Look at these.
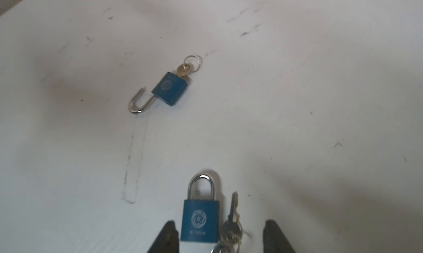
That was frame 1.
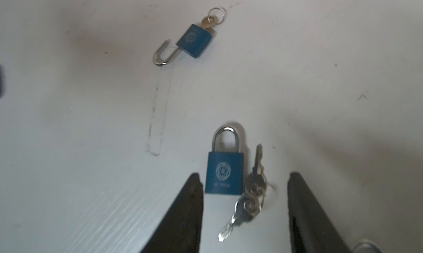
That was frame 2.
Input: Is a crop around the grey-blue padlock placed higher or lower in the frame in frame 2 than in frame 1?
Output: Higher.
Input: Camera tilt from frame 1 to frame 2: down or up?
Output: Down.
